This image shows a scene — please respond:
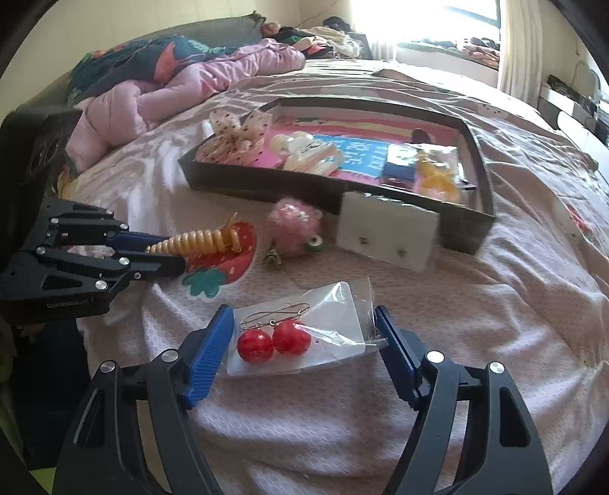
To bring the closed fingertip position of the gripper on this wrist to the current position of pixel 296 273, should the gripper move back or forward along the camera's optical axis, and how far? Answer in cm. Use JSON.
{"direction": "forward", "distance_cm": 2.0}

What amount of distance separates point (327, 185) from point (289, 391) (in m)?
0.130

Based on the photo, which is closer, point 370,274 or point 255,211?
point 370,274

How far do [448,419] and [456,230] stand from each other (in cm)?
12.8

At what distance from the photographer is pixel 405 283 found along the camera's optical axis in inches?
5.22

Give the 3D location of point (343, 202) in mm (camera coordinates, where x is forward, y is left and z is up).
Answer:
(153, -27, 32)

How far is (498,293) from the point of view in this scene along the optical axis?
0.363 ft

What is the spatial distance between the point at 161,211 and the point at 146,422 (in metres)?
0.197

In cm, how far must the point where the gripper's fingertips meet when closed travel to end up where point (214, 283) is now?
6.4

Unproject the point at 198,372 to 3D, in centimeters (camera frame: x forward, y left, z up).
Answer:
(6.8, 3.6, -4.3)

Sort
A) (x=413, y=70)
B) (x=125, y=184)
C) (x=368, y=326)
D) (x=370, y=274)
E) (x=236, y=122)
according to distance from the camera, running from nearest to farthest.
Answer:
(x=368, y=326)
(x=370, y=274)
(x=236, y=122)
(x=125, y=184)
(x=413, y=70)

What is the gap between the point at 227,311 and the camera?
0.349 ft

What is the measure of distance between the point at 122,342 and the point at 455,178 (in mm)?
286

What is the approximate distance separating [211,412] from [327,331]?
0.231 feet

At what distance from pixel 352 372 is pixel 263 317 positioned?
0.053 metres

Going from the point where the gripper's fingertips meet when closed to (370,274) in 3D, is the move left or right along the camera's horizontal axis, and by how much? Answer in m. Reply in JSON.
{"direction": "right", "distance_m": 0.042}

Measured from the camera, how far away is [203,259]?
0.537 feet

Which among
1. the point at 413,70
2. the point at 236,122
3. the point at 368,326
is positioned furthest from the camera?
the point at 413,70

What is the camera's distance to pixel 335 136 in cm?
28.0

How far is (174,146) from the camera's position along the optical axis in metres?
0.362

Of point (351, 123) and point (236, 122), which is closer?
point (236, 122)

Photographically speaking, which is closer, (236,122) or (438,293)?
(438,293)

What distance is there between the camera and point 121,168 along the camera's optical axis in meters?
0.341

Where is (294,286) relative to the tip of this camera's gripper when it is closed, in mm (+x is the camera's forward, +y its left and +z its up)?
(13, 6, 14)

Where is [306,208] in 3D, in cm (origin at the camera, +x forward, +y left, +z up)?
(15.4, -0.3, 2.8)

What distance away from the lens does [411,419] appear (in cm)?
8.0

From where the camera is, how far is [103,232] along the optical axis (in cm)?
13.0
